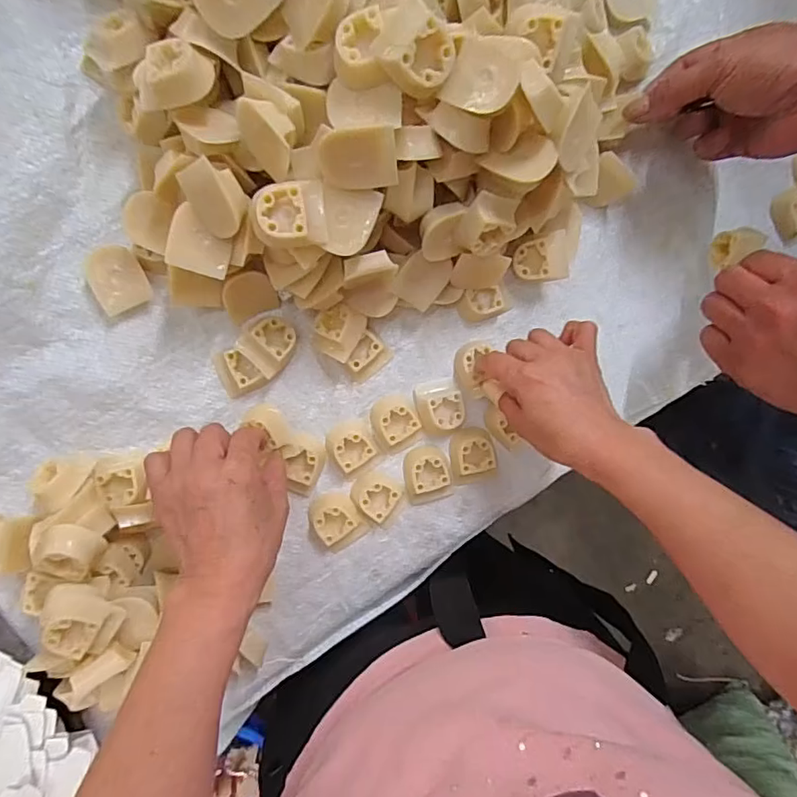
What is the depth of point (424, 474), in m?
0.431
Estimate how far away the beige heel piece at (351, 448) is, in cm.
43.1
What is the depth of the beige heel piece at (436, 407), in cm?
43.8
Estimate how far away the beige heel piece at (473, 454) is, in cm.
44.4
